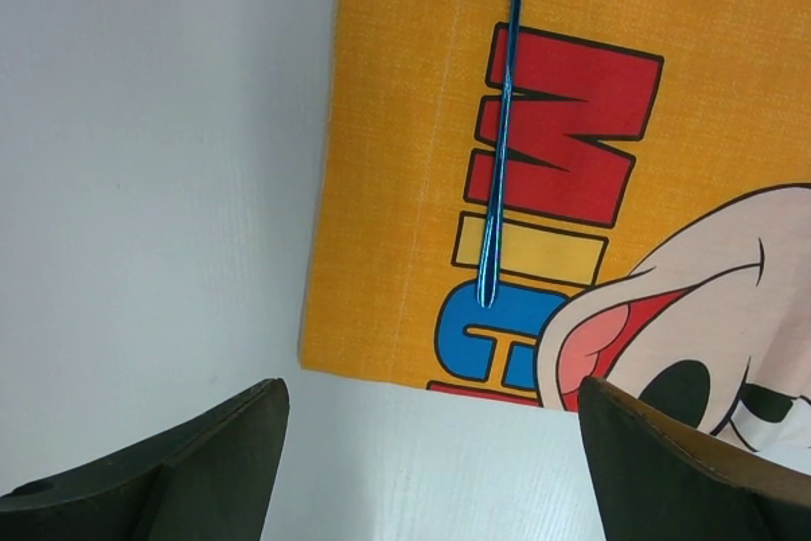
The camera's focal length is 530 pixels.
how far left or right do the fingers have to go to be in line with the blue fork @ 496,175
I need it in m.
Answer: right: 0.030 metres
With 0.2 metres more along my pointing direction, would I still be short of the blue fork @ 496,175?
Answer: no
